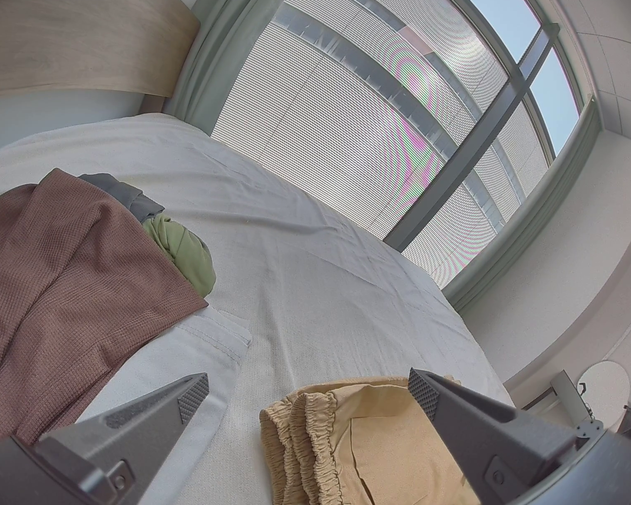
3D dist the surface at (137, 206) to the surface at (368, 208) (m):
1.322
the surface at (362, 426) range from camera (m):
0.203
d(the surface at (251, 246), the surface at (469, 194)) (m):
1.618
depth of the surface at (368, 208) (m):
1.387
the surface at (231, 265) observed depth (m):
0.329
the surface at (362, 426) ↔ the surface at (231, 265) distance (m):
0.293
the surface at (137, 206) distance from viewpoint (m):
0.214
